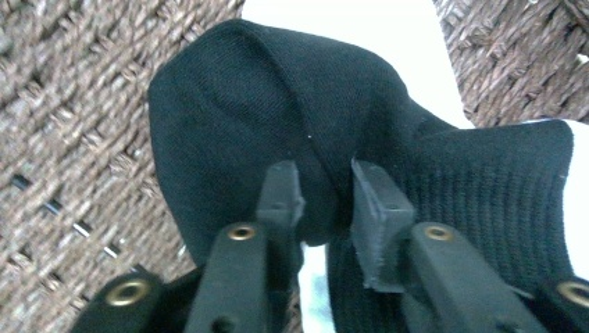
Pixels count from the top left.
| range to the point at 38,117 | 10.1 cm |
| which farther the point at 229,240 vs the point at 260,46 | the point at 260,46 |
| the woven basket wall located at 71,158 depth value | 10.3 cm |
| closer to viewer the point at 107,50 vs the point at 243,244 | the point at 243,244 |
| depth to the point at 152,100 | 9.6 cm |
